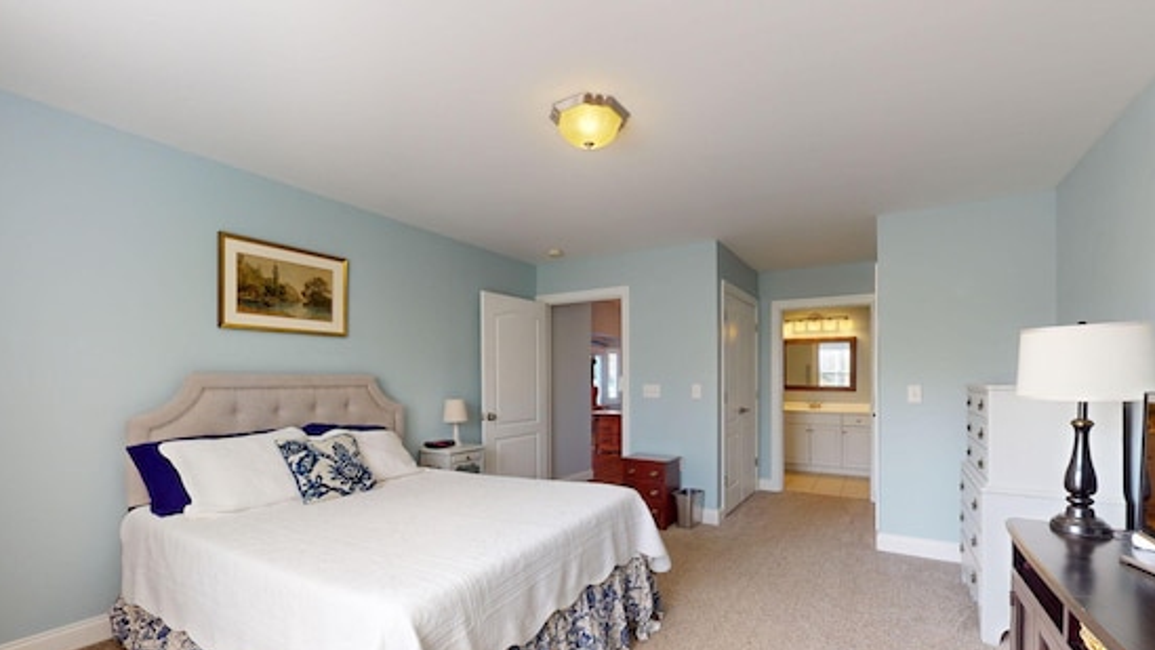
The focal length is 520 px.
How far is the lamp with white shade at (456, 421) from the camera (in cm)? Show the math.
Edge pixels: (456, 397), (456, 445)
Real span ≈ 36.2 cm
Span in the image = 445 − 397 = 48 px
Distance = focal length × real span ÷ span in the image = 520 × 36.2 ÷ 48 = 392.2 cm
